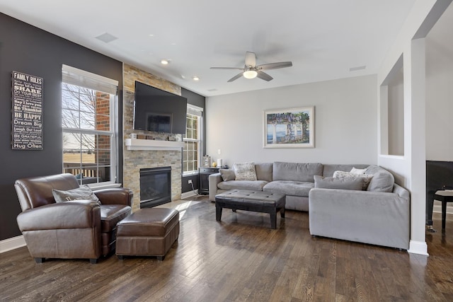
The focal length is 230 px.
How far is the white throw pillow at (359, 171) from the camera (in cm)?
426.2
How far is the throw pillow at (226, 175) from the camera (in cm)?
534.8
